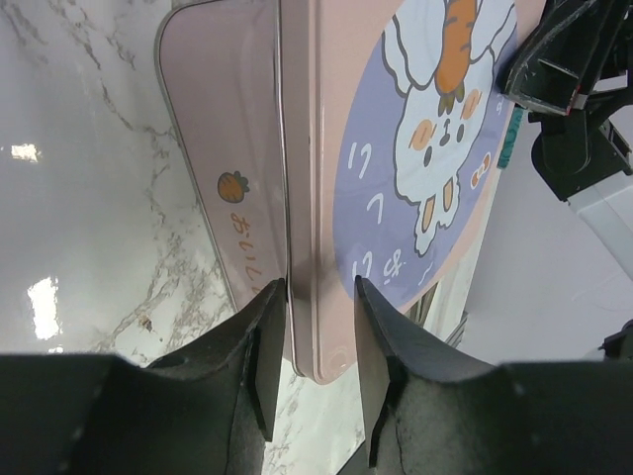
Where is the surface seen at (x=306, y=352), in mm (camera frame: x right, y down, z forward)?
(-7, 48, 163)

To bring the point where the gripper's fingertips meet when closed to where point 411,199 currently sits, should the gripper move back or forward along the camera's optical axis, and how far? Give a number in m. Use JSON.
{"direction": "forward", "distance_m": 0.025}

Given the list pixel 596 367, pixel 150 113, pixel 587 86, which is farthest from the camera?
pixel 587 86

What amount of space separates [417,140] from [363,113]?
44mm

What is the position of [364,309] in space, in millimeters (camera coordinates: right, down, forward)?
(12, 20, 110)

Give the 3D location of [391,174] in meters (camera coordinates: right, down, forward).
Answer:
(0.027, -0.025, 0.152)

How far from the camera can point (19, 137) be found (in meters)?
0.114

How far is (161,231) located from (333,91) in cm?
9.7

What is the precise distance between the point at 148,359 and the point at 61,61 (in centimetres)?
12.4

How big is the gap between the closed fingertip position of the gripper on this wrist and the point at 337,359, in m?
0.047

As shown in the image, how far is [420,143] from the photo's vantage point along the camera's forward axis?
16.3 cm

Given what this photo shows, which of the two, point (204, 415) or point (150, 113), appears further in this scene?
point (150, 113)

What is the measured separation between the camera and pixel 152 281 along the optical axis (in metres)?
0.166

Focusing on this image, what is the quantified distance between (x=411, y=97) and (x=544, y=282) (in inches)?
29.94

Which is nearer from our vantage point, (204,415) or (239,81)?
(204,415)

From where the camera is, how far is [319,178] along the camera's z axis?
0.392 feet

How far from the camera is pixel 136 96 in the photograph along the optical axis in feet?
0.454

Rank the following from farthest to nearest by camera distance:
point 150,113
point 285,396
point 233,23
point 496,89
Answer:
1. point 285,396
2. point 496,89
3. point 150,113
4. point 233,23

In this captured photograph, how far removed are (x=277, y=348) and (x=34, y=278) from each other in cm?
8.5

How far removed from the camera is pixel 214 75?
12.3 cm

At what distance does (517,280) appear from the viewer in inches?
31.33

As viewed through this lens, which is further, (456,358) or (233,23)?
(233,23)

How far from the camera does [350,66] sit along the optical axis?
11.0 centimetres

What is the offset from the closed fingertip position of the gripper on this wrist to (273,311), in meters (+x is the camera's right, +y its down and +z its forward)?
(-0.013, 0.003, -0.035)

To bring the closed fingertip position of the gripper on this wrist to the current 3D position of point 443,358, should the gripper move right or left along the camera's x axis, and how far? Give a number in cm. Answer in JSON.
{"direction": "right", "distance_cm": 2.5}

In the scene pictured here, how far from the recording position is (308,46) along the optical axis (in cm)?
9.9

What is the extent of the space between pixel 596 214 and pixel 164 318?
0.364 metres
